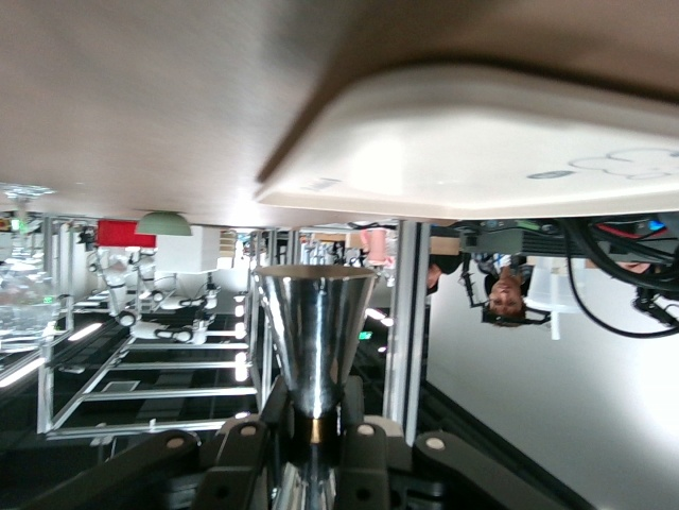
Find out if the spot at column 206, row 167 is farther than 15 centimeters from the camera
Yes.
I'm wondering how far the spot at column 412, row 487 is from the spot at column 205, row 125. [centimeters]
15.0 centimeters.
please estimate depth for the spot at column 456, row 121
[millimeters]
100 millimeters.
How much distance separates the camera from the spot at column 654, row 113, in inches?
4.1 inches.
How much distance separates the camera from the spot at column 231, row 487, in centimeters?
8.7 centimeters.
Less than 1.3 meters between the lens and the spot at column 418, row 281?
Yes.
